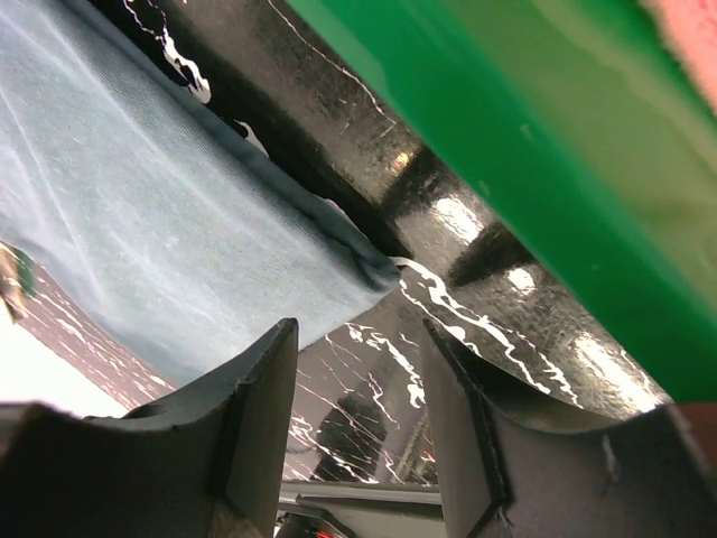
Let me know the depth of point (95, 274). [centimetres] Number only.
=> 23.2
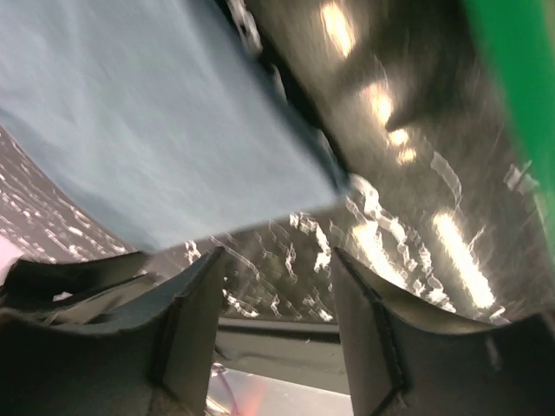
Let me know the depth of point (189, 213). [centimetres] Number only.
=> 25.2
